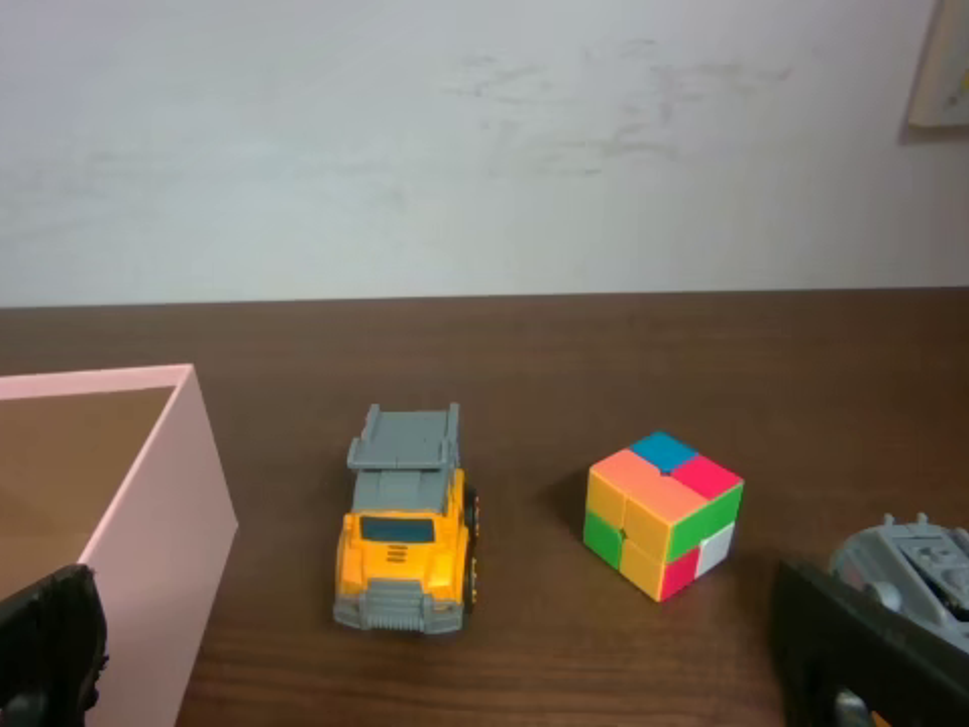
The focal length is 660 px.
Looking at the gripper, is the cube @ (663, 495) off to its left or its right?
right
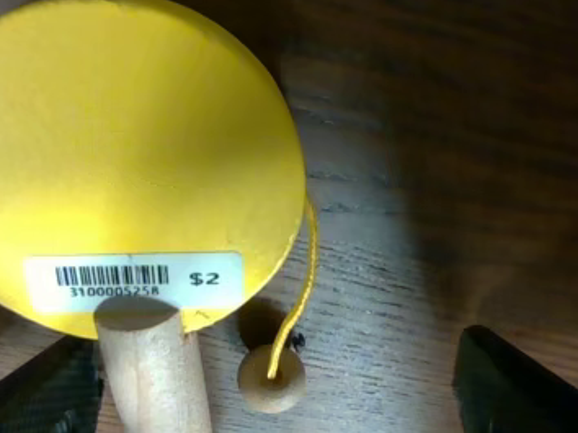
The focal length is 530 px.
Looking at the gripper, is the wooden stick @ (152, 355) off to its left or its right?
left
